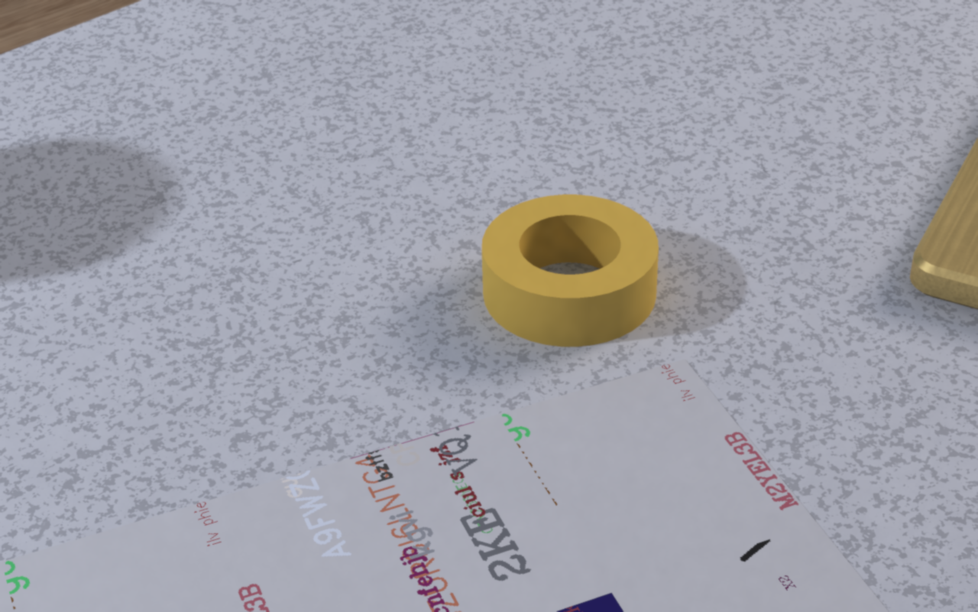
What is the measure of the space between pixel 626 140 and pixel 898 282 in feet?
0.395

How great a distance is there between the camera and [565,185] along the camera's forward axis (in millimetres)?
583

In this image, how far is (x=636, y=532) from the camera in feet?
1.474

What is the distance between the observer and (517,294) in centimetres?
50.7

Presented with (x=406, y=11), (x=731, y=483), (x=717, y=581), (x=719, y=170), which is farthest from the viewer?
(x=406, y=11)

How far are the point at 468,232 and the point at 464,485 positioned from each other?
12.2 centimetres

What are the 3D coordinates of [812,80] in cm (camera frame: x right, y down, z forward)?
(12.4, -8.6, 63.5)

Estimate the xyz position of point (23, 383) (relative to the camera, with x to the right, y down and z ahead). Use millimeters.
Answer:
(-141, 24, 505)

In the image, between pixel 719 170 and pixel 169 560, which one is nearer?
pixel 169 560

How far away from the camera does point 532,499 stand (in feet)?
1.510

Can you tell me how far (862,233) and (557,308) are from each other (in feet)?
0.390

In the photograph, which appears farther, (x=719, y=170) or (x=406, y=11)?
(x=406, y=11)

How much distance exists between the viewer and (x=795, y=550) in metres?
0.443

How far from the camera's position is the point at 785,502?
0.457 metres

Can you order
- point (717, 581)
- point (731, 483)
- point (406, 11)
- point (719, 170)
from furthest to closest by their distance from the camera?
point (406, 11) → point (719, 170) → point (731, 483) → point (717, 581)

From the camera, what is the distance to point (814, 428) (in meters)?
0.480

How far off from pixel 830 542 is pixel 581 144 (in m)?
0.208

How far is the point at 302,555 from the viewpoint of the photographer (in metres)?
0.446

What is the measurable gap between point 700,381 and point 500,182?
0.124 m

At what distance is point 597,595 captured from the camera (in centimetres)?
43.2

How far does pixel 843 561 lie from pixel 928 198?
0.583 feet

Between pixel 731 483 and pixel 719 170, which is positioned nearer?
pixel 731 483

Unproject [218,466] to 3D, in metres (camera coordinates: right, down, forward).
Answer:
(-0.077, 0.046, 0.474)
